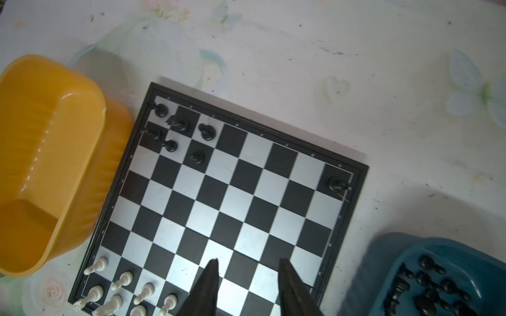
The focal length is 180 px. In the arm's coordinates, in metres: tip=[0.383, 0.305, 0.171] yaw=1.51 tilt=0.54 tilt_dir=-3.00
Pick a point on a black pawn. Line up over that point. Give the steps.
Black pawn: at (208, 132)
Spot straight below the gripper: (258, 214)
Offset right in the picture ≈ -0.066 m
Offset up in the picture ≈ 0.102 m
Picture right, in the arm's axes = (cos(yaw), sin(yaw)) = (cos(1.51), sin(1.51)) = (0.061, 0.998)
Picture up, in the arm's axes = (-sin(yaw), cos(yaw)) = (-0.998, 0.061)
Move = offset right · picture right + offset up · picture up = -0.066 · (0.061, 0.998) + 0.102 · (-0.998, 0.061) = (-0.106, -0.060) m
Target = tip + move = (0.383, 0.305) + (-0.106, -0.060) = (0.277, 0.245) m
Length of the move = √((-0.106)² + (-0.060)²) = 0.122 m
Lined up already (within 0.02 m)? 0.122 ≥ 0.02, so no
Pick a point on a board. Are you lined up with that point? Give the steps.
Board: at (248, 207)
Spot straight below the gripper: (258, 214)
Offset right in the picture ≈ -0.014 m
Offset up in the picture ≈ 0.008 m
Picture right, in the arm's axes = (cos(yaw), sin(yaw)) = (cos(1.51), sin(1.51)) = (0.061, 0.998)
Picture up, in the arm's axes = (-sin(yaw), cos(yaw)) = (-0.998, 0.061)
Move = offset right · picture right + offset up · picture up = -0.014 · (0.061, 0.998) + 0.008 · (-0.998, 0.061) = (-0.009, -0.013) m
Target = tip + move = (0.383, 0.305) + (-0.009, -0.013) = (0.374, 0.292) m
Length of the move = √((-0.009)² + (-0.013)²) = 0.016 m
Lined up (within 0.02 m)? 0.016 < 0.02, so yes
